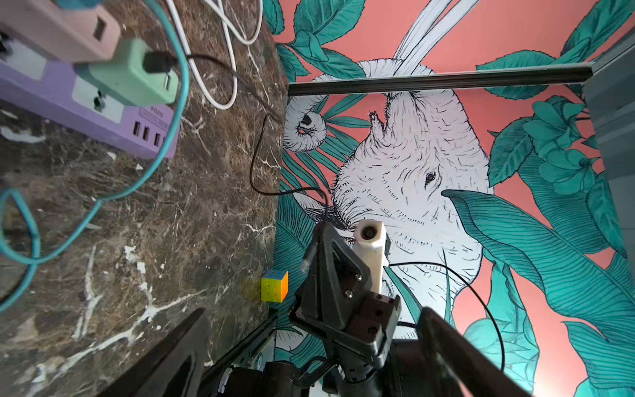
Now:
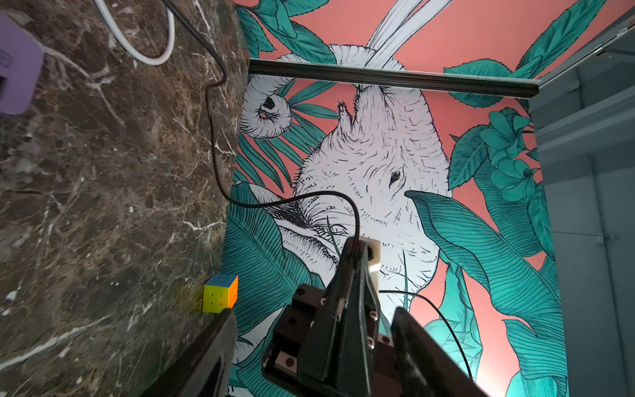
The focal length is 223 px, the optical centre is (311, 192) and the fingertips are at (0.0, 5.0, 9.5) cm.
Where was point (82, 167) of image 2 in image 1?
[190, 186]
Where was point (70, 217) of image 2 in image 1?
[186, 219]
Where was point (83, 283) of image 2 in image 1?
[192, 264]
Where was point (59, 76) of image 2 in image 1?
[180, 129]
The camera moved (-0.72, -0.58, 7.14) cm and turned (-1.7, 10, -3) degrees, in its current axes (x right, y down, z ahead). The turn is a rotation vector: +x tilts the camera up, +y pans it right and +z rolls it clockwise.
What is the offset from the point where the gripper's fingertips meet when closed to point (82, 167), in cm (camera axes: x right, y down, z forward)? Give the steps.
In image 1: (190, 186)
Lens distortion: small
Without the rotation = (190, 186) rotated by (1.7, -10, 3) degrees = (134, 170)
Parallax in x = 134 - 82 = 52 px
Pixels from centre = 134 - 311 = -177 px
Depth = (focal length * move right - pixels from centre * move ahead) / parallax = (223 * (-0.72) - (-177) * 7.14) / 52 = (-160.56 - (-1263.78)) / 52 = 1103.22 / 52 = 21.2 cm
Right of the camera ≈ -21.9 cm
Down from the camera ≈ -2.2 cm
From the fingertips = (right, down, depth) - fingertips = (-21.9, -2.2, 21.2) - (0.0, 5.0, 9.5) = (-21.9, -7.2, 11.7) cm
Would the fingertips close on that exact spot? no
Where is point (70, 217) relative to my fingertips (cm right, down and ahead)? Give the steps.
In image 1: (186, 219)
Lens distortion: small
Without the rotation = (186, 219) rotated by (1.7, -10, 3) degrees = (128, 207)
Parallax in x = 128 - 70 = 58 px
Pixels from centre = 128 - 311 = -183 px
Depth = (focal length * move right - pixels from centre * move ahead) / parallax = (223 * (-0.72) - (-183) * 7.14) / 58 = (-160.56 - (-1306.62)) / 58 = 1146.06 / 58 = 19.8 cm
Right of the camera ≈ -21.5 cm
Down from the camera ≈ 2.1 cm
From the fingertips = (right, down, depth) - fingertips = (-21.5, 2.1, 19.8) - (0.0, 5.0, 9.5) = (-21.5, -2.9, 10.3) cm
Would the fingertips close on that exact spot? no
